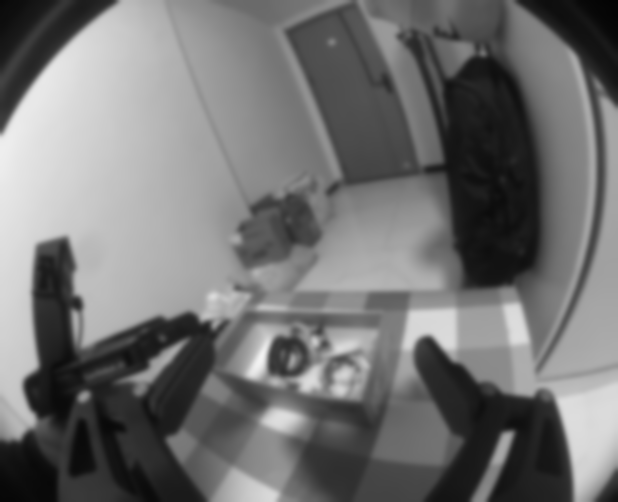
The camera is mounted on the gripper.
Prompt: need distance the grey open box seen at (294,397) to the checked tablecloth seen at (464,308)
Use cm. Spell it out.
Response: twenty-two centimetres

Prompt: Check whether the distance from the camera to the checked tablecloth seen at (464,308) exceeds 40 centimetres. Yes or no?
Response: no

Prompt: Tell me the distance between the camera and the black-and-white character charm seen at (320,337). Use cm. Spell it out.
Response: twenty-five centimetres

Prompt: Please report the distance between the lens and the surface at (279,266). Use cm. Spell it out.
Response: one hundred sixteen centimetres

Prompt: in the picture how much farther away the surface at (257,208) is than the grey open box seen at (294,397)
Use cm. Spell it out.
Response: one hundred nineteen centimetres

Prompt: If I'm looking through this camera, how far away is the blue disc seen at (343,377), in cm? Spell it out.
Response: twenty-one centimetres

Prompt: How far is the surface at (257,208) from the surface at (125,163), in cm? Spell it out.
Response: eighty-two centimetres

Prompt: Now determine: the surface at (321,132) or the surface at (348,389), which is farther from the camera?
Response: the surface at (321,132)

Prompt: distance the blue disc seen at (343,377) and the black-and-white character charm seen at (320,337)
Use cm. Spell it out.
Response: five centimetres

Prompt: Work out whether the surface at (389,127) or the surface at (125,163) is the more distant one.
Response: the surface at (389,127)

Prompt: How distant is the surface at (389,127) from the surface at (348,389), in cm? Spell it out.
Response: two hundred thirty-six centimetres

